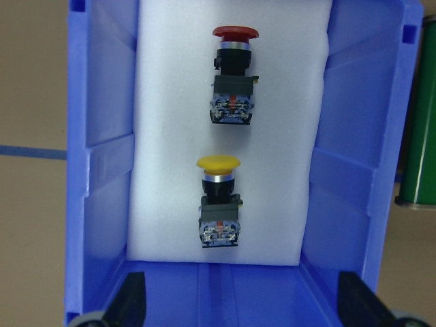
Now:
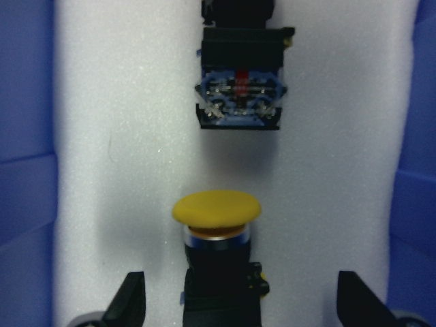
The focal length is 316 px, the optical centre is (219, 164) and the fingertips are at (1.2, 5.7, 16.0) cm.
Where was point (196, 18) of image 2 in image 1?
[210, 64]
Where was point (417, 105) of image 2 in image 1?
[323, 114]
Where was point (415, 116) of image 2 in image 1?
[321, 119]
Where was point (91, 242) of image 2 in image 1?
[151, 181]
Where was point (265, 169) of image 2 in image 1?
[243, 145]
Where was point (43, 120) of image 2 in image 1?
[130, 116]
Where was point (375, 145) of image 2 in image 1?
[302, 133]
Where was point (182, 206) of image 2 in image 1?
[201, 160]
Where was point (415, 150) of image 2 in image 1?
[324, 138]
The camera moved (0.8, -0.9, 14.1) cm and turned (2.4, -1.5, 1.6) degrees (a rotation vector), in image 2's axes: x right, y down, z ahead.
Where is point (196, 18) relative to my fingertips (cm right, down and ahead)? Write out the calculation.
Match in image 1: (210, 64)
Lens distortion: small
Corrected for the turn = (210, 64) rotated by (-2.4, 1.5, -1.6) degrees = (216, 79)
Parallax in y = 79 - 18 = 61 px
Pixels from centre = 79 - 164 = -85 px
Depth = (focal length · move down - pixels from centre · move ahead) / parallax = (316 · (-0.9) - (-85) · 14.1) / 61 = (-284.4 - (-1198.5)) / 61 = 914.1 / 61 = 15.0 cm
Right of the camera = (x - centre x) · depth / focal length = (196 - 219) · 15.0 / 316 = -1.1 cm
Down from the camera = (y - centre y) · depth / focal length = (18 - 164) · 15.0 / 316 = -6.9 cm
From the fingertips = (right, down, depth) - fingertips = (-1.1, -6.9, 15.0) - (1.2, 5.7, 16.0) = (-2.3, -12.6, -1.0) cm
Between the fingers? no
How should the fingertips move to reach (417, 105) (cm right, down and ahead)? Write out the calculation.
Match in image 1: (323, 114)
Lens distortion: small
Corrected for the turn = (323, 114) rotated by (-2.4, 1.5, -1.6) degrees = (330, 124)
Parallax in x = 330 - 417 = -87 px
Pixels from centre = 330 - 219 = 111 px
Depth = (focal length · move right - pixels from centre · move ahead) / parallax = (316 · 0.8 - 111 · 14.1) / (-87) = (252.8 - 1565.1) / (-87) = -1312.3 / (-87) = 15.1 cm
Right of the camera = (x - centre x) · depth / focal length = (417 - 219) · 15.1 / 316 = 9.5 cm
Down from the camera = (y - centre y) · depth / focal length = (105 - 164) · 15.1 / 316 = -2.8 cm
From the fingertips = (right, down, depth) - fingertips = (9.5, -2.8, 15.1) - (1.2, 5.7, 16.0) = (8.3, -8.5, -0.9) cm
Between the fingers? no
